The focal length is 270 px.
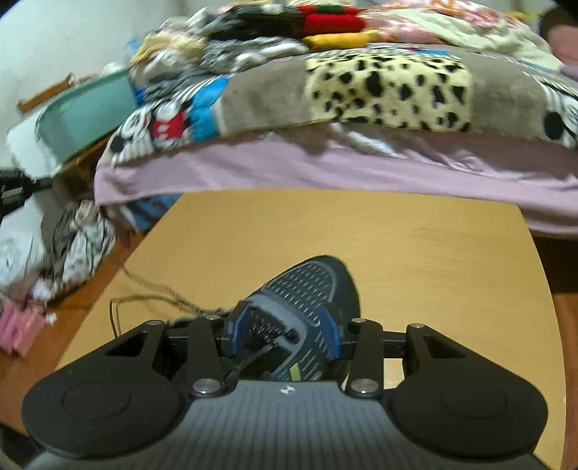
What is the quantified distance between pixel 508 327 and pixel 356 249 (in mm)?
211

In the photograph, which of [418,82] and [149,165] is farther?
[149,165]

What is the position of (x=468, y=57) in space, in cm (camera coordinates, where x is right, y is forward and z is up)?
(42.1, 39.0, 42.8)

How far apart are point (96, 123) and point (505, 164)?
4.877ft

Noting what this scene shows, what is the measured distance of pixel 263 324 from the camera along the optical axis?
7.86 inches

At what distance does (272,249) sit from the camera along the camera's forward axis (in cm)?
36.1

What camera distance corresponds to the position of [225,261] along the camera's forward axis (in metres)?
0.365

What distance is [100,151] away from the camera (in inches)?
39.42

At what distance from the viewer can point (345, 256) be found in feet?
1.066

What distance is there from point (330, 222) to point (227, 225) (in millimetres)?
163

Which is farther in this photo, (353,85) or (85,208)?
(85,208)

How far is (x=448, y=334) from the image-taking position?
0.719 feet

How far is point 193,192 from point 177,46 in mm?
403

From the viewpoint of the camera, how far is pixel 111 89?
0.958 m

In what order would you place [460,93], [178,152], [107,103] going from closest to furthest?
[460,93], [178,152], [107,103]

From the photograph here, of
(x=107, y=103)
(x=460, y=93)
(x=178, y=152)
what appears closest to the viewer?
(x=460, y=93)

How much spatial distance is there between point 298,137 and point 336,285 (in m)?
0.336

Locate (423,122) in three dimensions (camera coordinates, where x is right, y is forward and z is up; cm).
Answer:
(23.6, 38.0, 20.9)

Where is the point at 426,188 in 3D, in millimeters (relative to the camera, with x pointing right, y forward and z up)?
(251, 420, 100)

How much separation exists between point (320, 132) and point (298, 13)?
16.30 inches

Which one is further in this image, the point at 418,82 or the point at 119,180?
the point at 119,180

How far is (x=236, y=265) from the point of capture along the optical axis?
354mm

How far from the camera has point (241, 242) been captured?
15.25 inches
